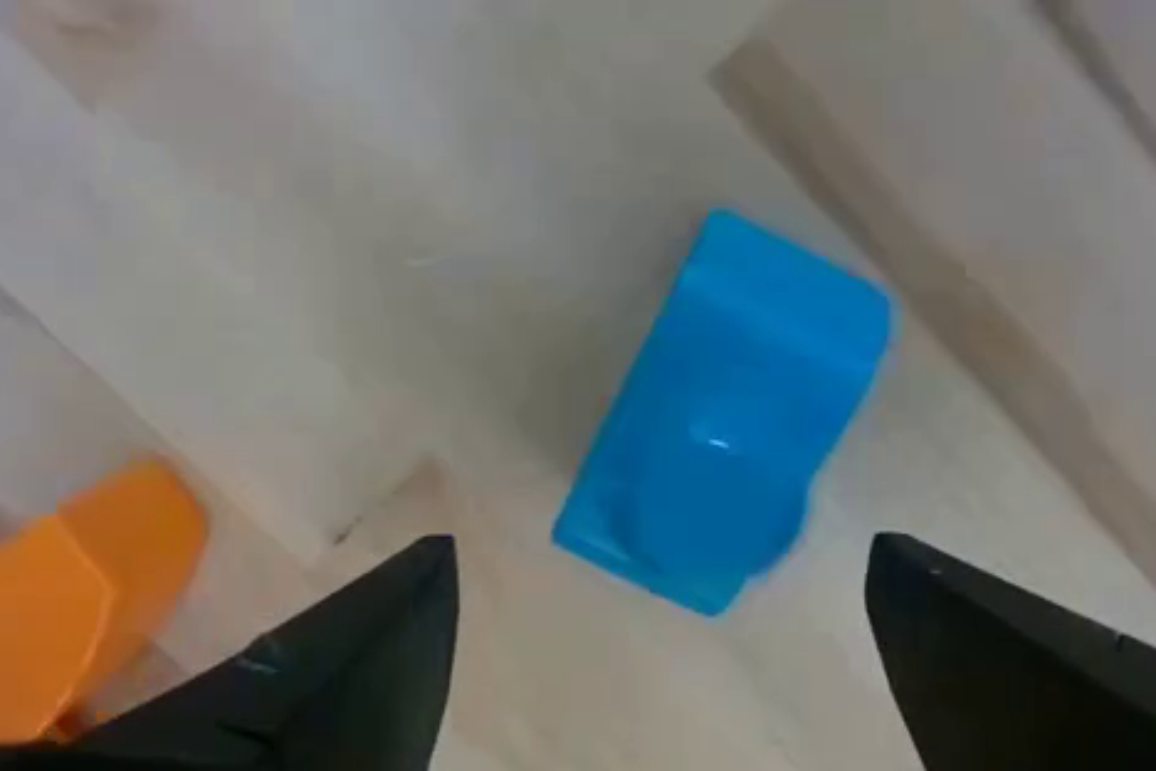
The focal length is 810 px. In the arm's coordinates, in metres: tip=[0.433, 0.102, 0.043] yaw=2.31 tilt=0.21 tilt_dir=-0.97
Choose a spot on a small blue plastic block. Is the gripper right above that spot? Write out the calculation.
Small blue plastic block: pixel (715, 408)
Where the gripper would land: (696, 530)
Offset right in the picture ≈ 0.002 m
Offset up in the picture ≈ 0.020 m
Picture right, in the arm's axes = (cos(yaw), sin(yaw)) = (cos(2.31), sin(2.31)) = (-0.674, 0.739)
Picture up, in the arm's axes = (-sin(yaw), cos(yaw)) = (-0.739, -0.674)
Move = offset right * picture right + offset up * picture up = 0.002 * (-0.674, 0.739) + 0.020 * (-0.739, -0.674) = (-0.016, -0.012) m
Target = tip + move = (0.433, 0.102) + (-0.016, -0.012) = (0.417, 0.090) m
Length of the move = sqrt((-0.016)^2 + (-0.012)^2) = 0.02000 m
Lined up (within 0.02 m)? 0.02000 >= 0.02, so no
